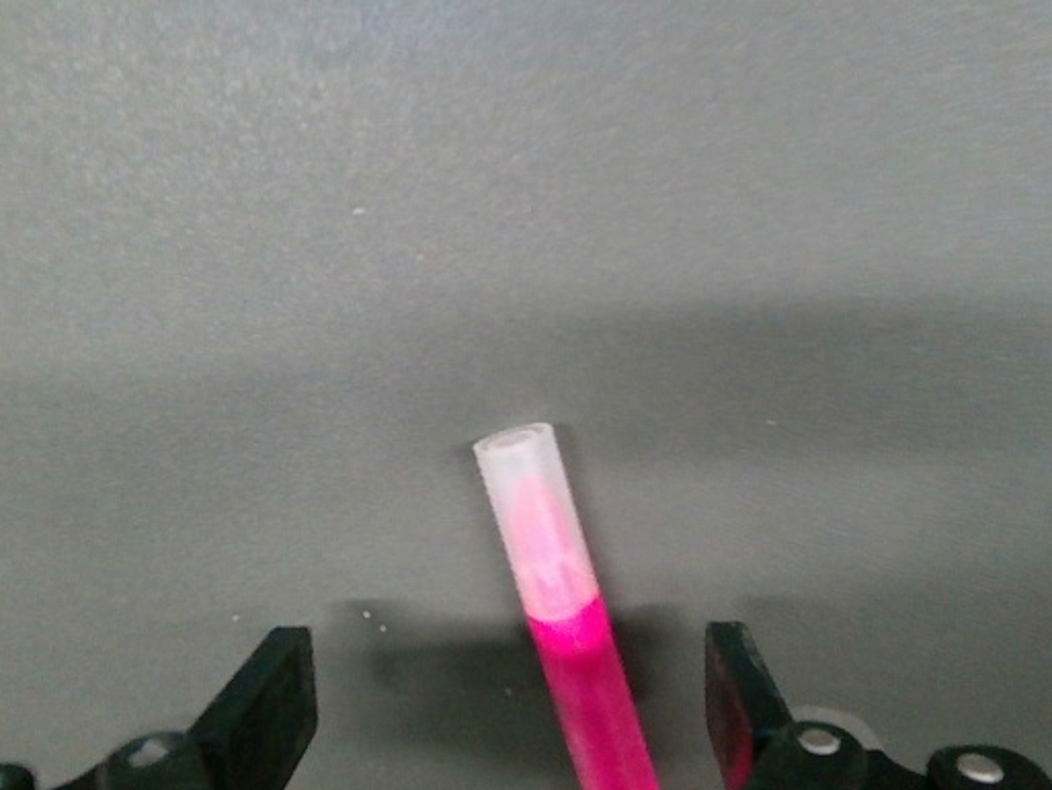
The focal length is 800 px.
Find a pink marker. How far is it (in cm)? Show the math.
Location: (571, 622)
Endpoints: (541, 662), (614, 640)
Apparent size = √((614 - 541)² + (662 - 640)²) = 76 px
Physical size ≈ 1.5 cm
Distance = focal length · physical size / apparent size = 800 · 1.5 / 76 = 15.8 cm
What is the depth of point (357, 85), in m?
0.142
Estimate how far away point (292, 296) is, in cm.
15.1
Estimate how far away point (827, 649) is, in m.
0.163
